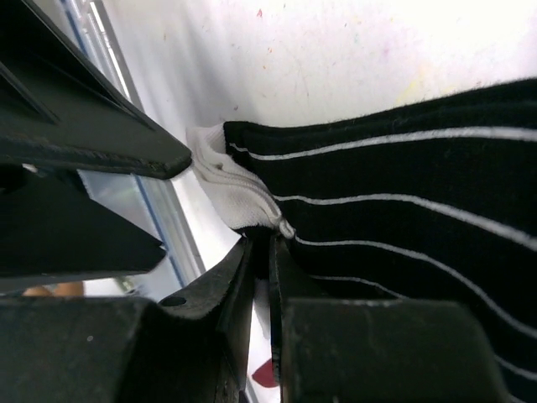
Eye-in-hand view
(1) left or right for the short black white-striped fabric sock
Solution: right
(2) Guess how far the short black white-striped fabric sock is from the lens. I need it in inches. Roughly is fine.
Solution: 3
